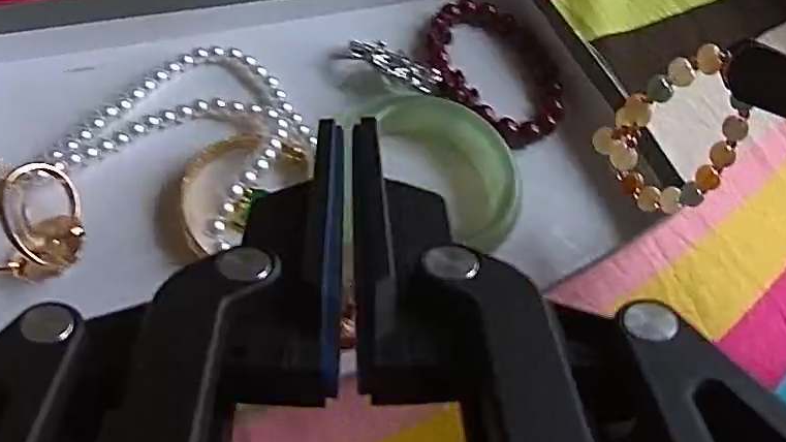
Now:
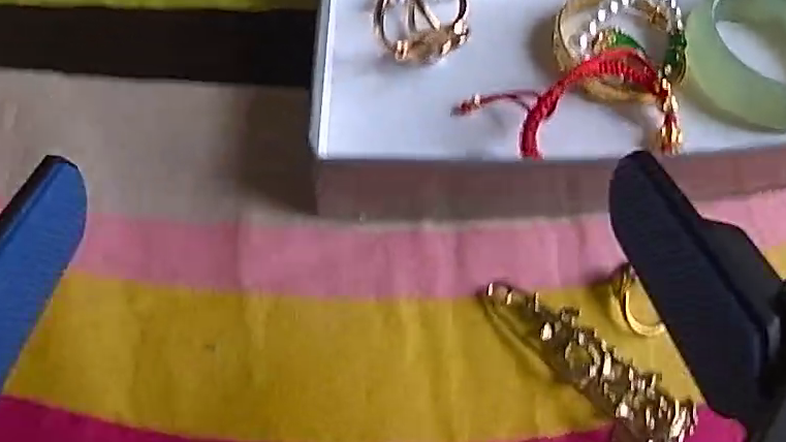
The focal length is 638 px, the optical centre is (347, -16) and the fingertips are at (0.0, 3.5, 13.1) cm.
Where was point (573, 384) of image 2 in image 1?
out of view
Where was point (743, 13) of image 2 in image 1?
[400, 126]
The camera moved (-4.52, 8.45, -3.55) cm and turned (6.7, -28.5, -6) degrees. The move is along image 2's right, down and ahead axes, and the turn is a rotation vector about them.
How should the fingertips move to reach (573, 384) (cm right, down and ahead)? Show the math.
Same point in image 1: out of view, so can't triangulate
Estimated depth ~ 14.3 cm
Right of the camera ~ 6.3 cm
Down from the camera ~ 11.1 cm
From the fingertips = (right, down, depth) - fingertips = (6.3, 11.1, 14.3) - (0.0, 3.5, 13.1) = (6.3, 7.6, 1.2) cm
Would the fingertips close on that exact spot? no
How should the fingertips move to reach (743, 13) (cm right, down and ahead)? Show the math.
Same point in image 1: (400, 126)
Lens distortion: noticeable, but triangulation still works here
Corrected for the turn = (400, 126) rotated by (-6.7, 28.5, 6) degrees = (750, 269)
Parallax in y = 269 - 13 = 256 px
Pixels from centre = 269 - (-16) = 285 px
Depth = (focal length * move down - pixels from centre * move ahead) / parallax = (638 * 8.45 - 285 * (-3.55)) / 256 = (5391.1 - (-1011.75)) / 256 = 6402.85 / 256 = 25.0 cm
Right of the camera ~ 18.0 cm
Down from the camera ~ 1.4 cm
From the fingertips = (right, down, depth) - fingertips = (18.0, 1.4, 25.0) - (0.0, 3.5, 13.1) = (18.0, -2.1, 11.9) cm
Would the fingertips close on that exact spot? no
